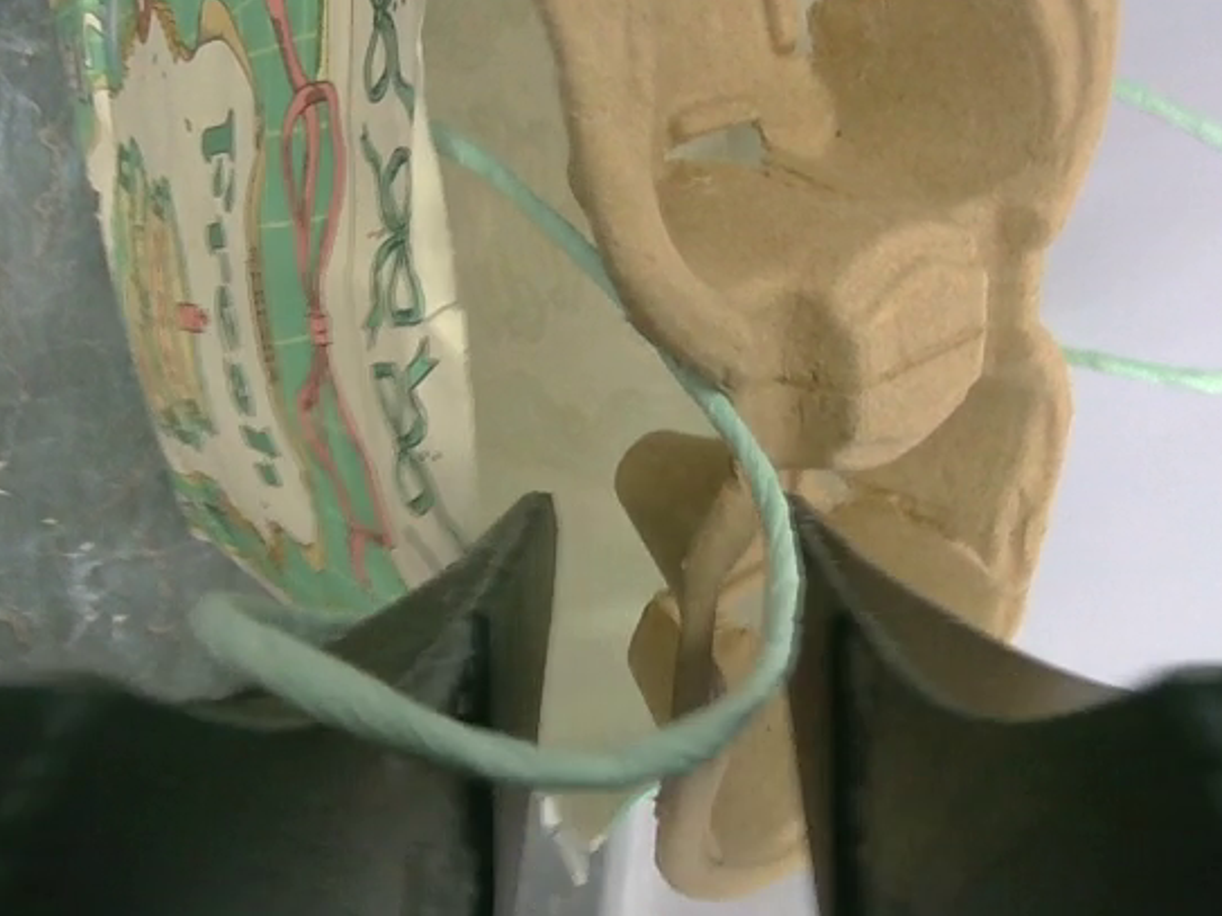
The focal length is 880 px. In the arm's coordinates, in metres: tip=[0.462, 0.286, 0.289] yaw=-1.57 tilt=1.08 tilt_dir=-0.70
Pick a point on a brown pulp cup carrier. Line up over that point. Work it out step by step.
Brown pulp cup carrier: at (847, 280)
Spot straight below the gripper: (664, 523)
Offset right in the picture: about -0.005 m, ignoring height (the point only appears right of the landing spot because of the viewpoint)
Offset up in the picture: about 0.040 m
Picture right, in the arm's axes = (cos(yaw), sin(yaw)) = (cos(-1.57), sin(-1.57)) = (0.001, -1.000)
Picture up, in the arm's axes = (-sin(yaw), cos(yaw)) = (1.000, 0.001)
Move = offset right * picture right + offset up * picture up = -0.005 * (0.001, -1.000) + 0.040 * (1.000, 0.001) = (0.040, 0.005) m
New position = tip + move = (0.462, 0.286) + (0.040, 0.005) = (0.502, 0.291) m
Distance to move = sqrt(0.040^2 + 0.005^2) = 0.040 m
Lined up already (within 0.02 m)? 0.040 >= 0.02, so no
